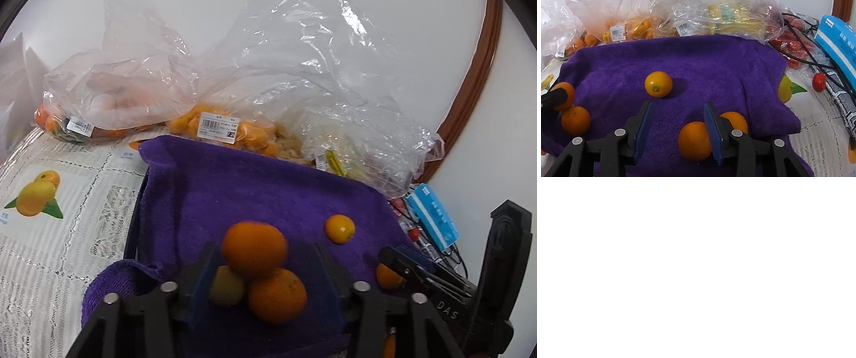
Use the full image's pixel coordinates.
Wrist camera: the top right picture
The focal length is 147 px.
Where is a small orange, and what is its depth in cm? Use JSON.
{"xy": [658, 84], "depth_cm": 16.4}
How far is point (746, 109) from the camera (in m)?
0.139
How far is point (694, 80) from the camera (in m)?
0.197
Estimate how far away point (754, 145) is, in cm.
6.7
